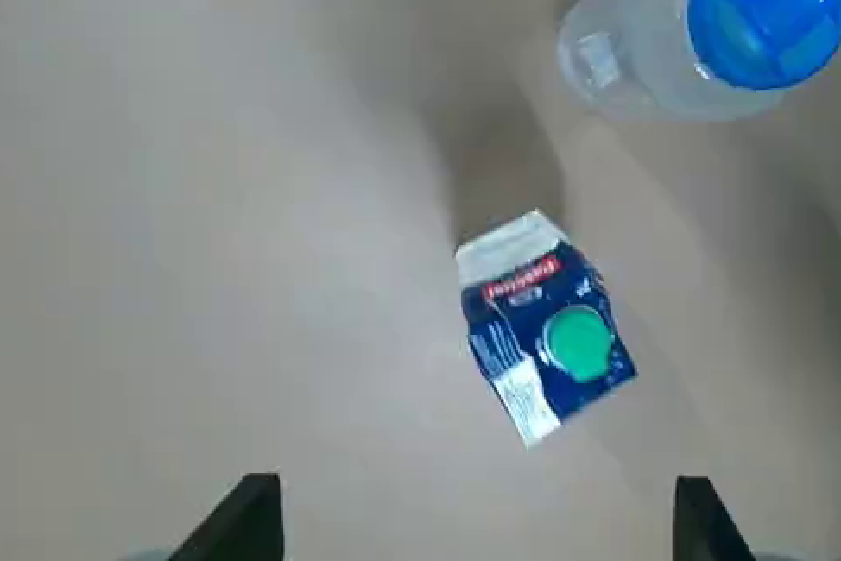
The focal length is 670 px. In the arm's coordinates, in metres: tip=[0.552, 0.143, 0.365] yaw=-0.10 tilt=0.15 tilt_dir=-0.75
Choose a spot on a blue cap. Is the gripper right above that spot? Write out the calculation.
Blue cap: pixel (769, 4)
Where the gripper would land: (456, 230)
Error right in the picture ≈ 0.118 m
Error up in the picture ≈ 0.126 m
Picture right, in the arm's axes = (cos(yaw), sin(yaw)) = (cos(-0.10), sin(-0.10)) = (0.995, -0.100)
Picture up, in the arm's axes = (-sin(yaw), cos(yaw)) = (0.100, 0.995)
Move = error right · picture right + error up · picture up = 0.118 · (0.995, -0.100) + 0.126 · (0.100, 0.995) = (0.130, 0.114) m
Goal = tip + move = (0.552, 0.143) + (0.130, 0.114) = (0.682, 0.257) m
Distance to move = √(0.130² + 0.114²) = 0.173 m
Lined up (within 0.02 m)? 0.173 ≥ 0.02, so no
